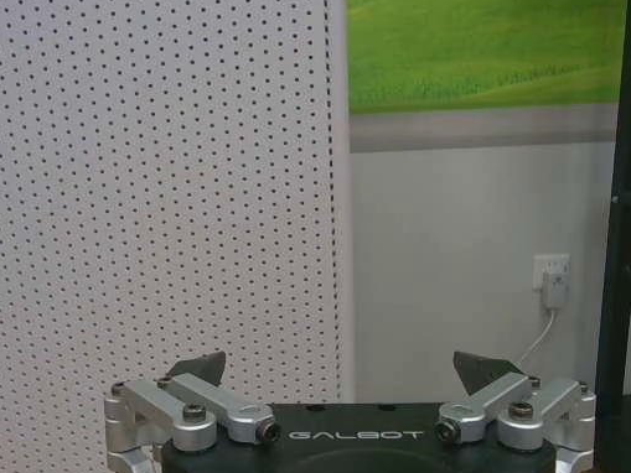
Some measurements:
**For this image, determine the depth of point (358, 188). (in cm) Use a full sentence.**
The camera is separated from point (358, 188) by 111.6 centimetres.

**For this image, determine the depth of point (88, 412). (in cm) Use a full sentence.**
The camera is separated from point (88, 412) by 64.2 centimetres.

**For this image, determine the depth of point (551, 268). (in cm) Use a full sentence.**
The camera is separated from point (551, 268) by 115.5 centimetres.

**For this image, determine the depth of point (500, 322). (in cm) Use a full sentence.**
The camera is separated from point (500, 322) by 118.5 centimetres.

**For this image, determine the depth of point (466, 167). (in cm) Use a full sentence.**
The camera is separated from point (466, 167) by 112.4 centimetres.

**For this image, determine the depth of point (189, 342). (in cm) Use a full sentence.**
The camera is separated from point (189, 342) by 62.9 centimetres.

